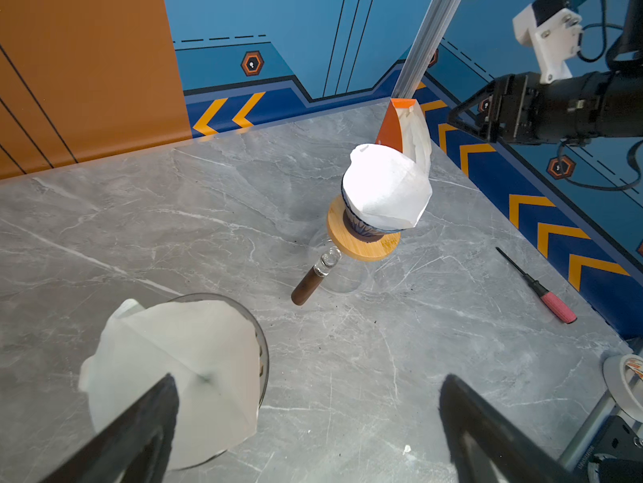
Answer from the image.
The camera sees the dark dripper seen at (353, 219) at a depth of thirty-one centimetres.
Between the coffee filter seen at (388, 188) and the spot at pixel (376, 303), the one lying at greater depth is the spot at pixel (376, 303).
The distance from the spot at pixel (416, 240) to the coffee filter seen at (388, 188) is twenty-five centimetres.
The wooden collar seen at (355, 246) sits thirty-four centimetres from the camera.
From the viewpoint of this photo, the paper filter seen at (185, 359) is eighteen centimetres away.
The actual distance between the red-handled screwdriver seen at (552, 305) and the paper filter seen at (185, 359) is close to sixty centimetres.
The straight-line distance between the wooden collar seen at (355, 246) and the dark dripper seen at (353, 219) is four centimetres.
